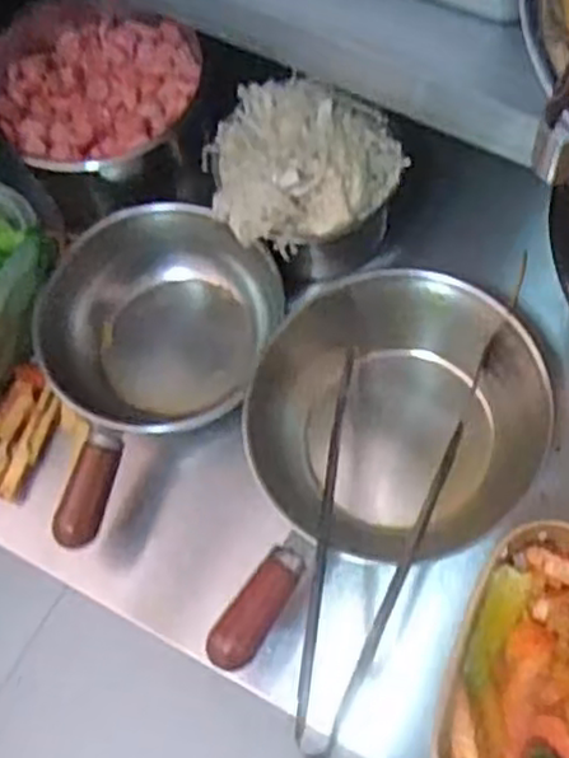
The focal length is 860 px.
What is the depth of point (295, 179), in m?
0.553
